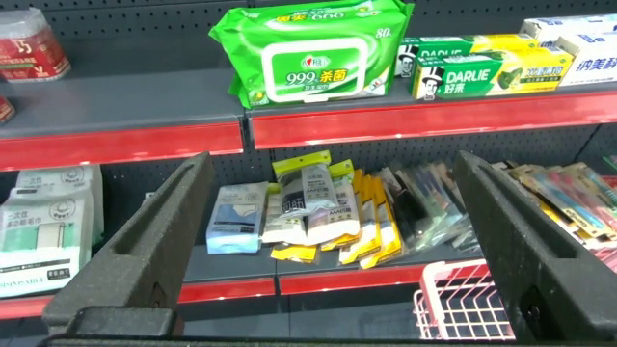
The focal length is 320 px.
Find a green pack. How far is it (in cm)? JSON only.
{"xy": [311, 51], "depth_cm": 32.7}
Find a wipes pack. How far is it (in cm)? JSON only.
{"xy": [45, 213], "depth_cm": 64.9}
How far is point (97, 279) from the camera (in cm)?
7.2
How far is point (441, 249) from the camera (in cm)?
66.3
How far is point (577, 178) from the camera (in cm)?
80.8
